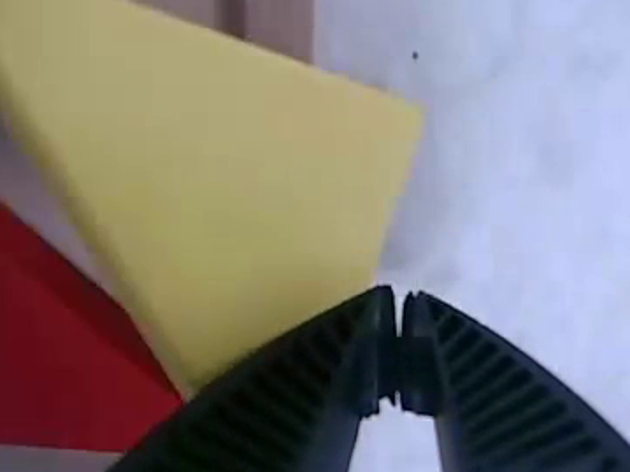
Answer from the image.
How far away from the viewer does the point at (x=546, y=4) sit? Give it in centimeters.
11.5 centimeters.

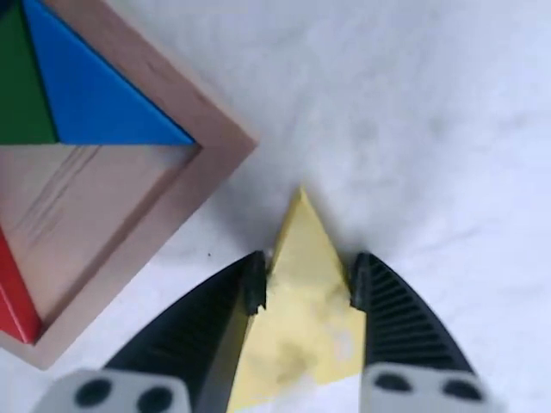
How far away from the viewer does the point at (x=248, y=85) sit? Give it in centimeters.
10.7 centimeters.

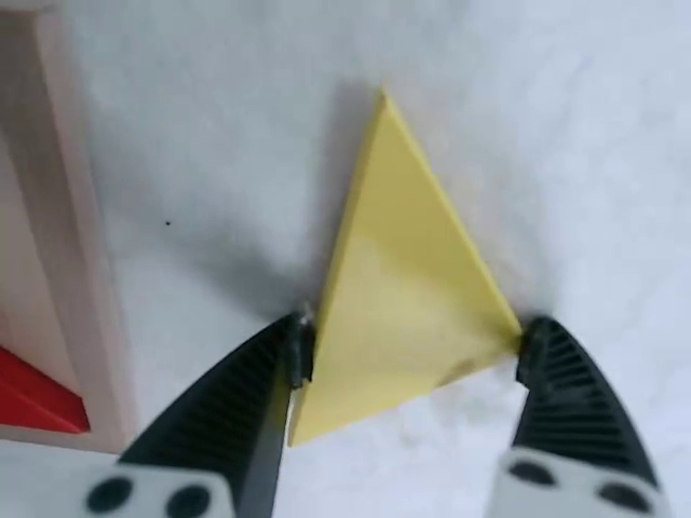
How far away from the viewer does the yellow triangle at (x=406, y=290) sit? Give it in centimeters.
11.2 centimeters.

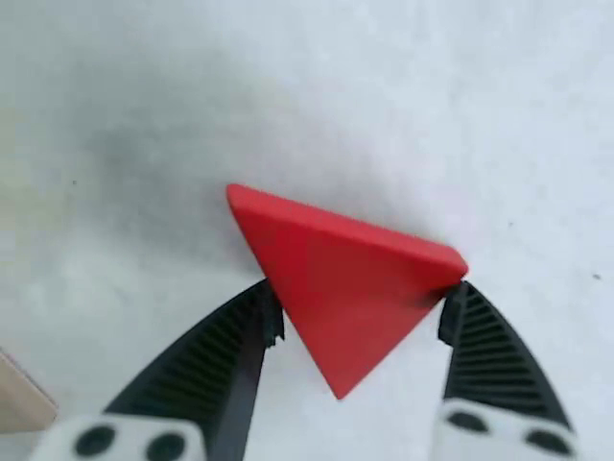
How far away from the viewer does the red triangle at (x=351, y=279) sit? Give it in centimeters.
11.6 centimeters.

